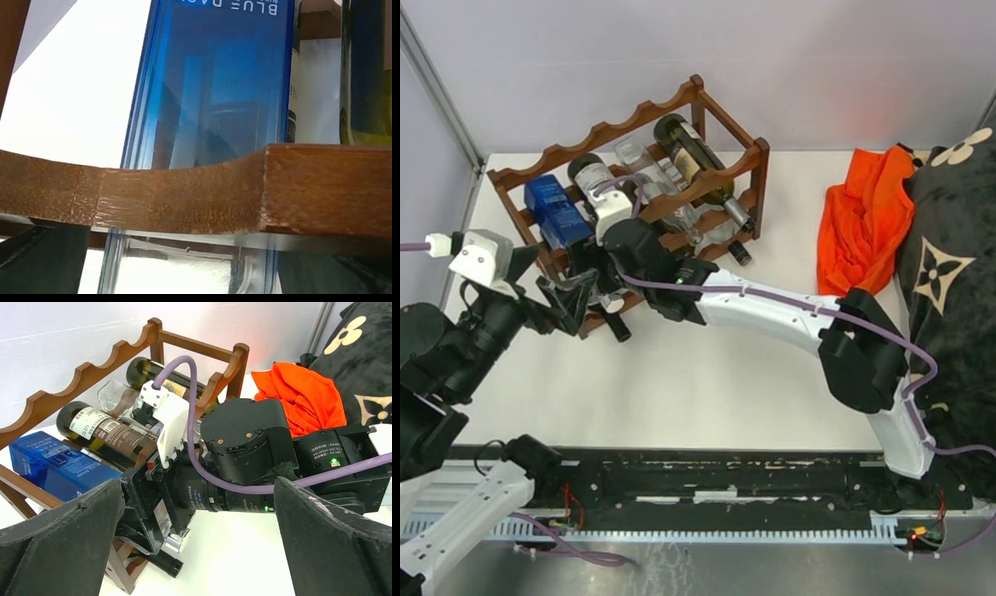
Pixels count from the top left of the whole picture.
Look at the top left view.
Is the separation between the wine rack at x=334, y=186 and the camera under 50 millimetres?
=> no
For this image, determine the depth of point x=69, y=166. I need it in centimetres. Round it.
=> approx. 9 centimetres
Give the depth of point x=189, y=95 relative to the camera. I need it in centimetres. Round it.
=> approx. 14 centimetres
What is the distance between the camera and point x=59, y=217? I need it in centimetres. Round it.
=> approx. 9 centimetres
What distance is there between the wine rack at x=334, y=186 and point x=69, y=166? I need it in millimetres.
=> approx. 63 millimetres
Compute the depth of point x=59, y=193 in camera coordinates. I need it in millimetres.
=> approx. 89 millimetres
